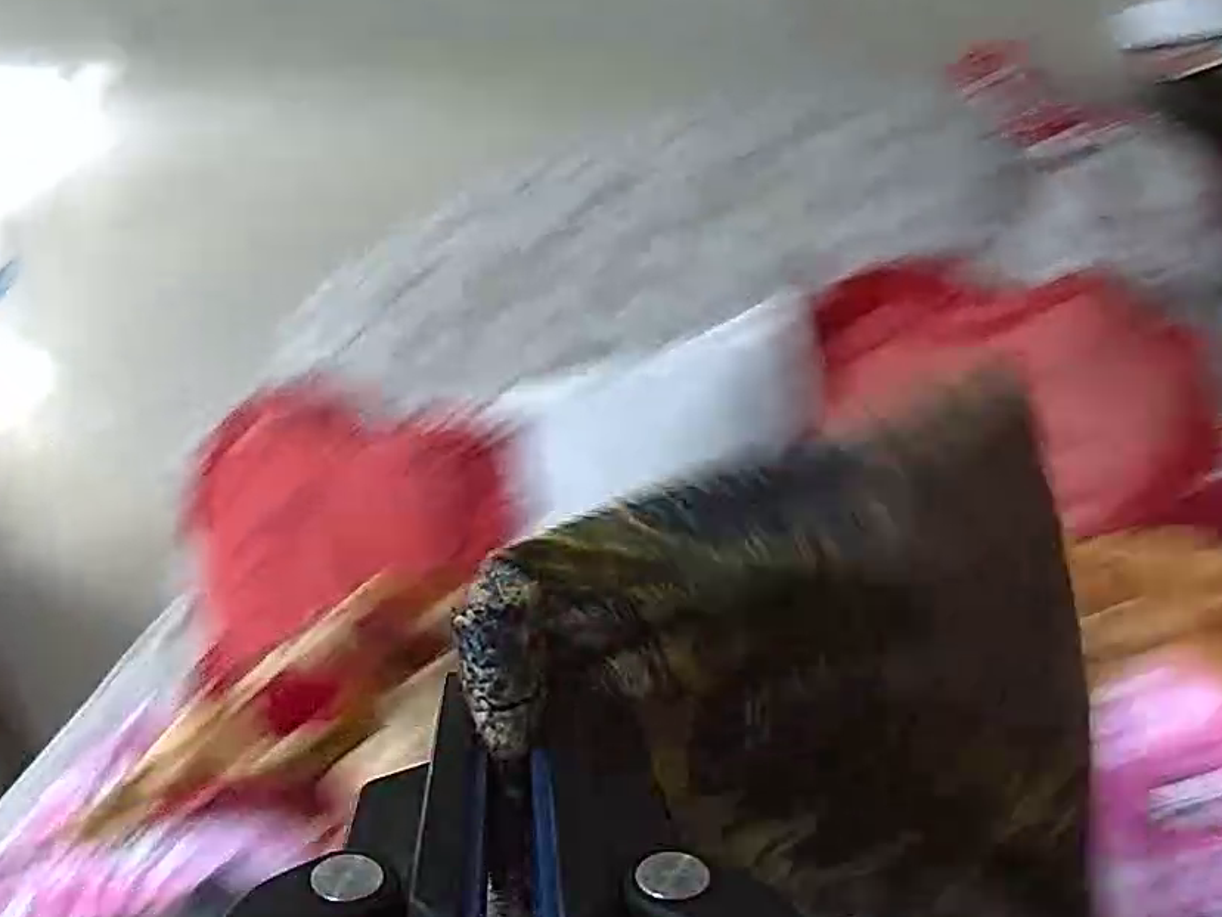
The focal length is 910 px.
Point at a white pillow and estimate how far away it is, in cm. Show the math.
Pixel: (595, 436)
Opposite edges: (510, 468), (818, 360)
Size in the image = sqrt((818 - 510)**2 + (468 - 360)**2) = 326 px
Real size ~ 31.3 cm
Depth = focal length * real size / size in the image = 910 * 31.3 / 326 = 87.4 cm
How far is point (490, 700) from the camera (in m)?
0.100
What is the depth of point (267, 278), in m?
1.330
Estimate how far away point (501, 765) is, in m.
0.098
